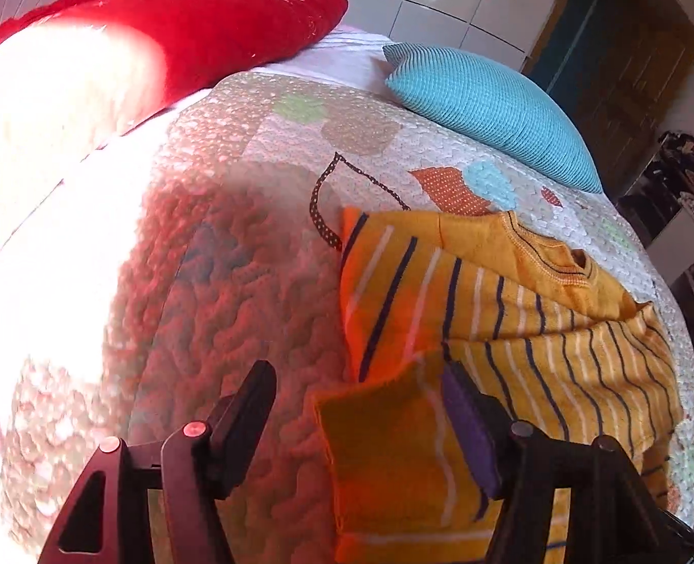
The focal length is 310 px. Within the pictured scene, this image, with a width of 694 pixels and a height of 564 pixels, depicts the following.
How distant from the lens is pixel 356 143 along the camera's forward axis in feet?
1.078

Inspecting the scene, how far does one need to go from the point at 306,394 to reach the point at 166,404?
0.079 metres

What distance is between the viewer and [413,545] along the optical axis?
0.118m

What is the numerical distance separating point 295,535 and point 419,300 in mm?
161

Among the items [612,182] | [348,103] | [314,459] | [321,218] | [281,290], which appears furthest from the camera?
[612,182]

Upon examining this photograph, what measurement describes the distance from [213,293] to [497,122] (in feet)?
1.473

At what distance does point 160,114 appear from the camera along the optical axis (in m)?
0.285

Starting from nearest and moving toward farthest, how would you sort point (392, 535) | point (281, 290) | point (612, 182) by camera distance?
1. point (392, 535)
2. point (281, 290)
3. point (612, 182)

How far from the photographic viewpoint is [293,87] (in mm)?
383

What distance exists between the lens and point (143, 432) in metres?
0.125

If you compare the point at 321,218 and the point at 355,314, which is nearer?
the point at 355,314

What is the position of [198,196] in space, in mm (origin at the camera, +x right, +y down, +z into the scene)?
(-119, -68, 225)

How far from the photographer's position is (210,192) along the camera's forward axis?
0.231m

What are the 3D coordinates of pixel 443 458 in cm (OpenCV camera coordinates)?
(4.6, 8.6, 12.9)

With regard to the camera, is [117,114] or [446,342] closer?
[446,342]

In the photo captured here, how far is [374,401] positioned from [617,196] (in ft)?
8.881

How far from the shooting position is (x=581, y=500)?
4.8cm

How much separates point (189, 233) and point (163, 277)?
40 mm

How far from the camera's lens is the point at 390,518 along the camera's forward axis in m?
0.116

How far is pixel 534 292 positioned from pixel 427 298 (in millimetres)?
112

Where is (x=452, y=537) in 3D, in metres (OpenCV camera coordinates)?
(0.056, 0.140, 0.122)

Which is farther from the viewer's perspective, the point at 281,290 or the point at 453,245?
the point at 453,245

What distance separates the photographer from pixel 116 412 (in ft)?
0.407
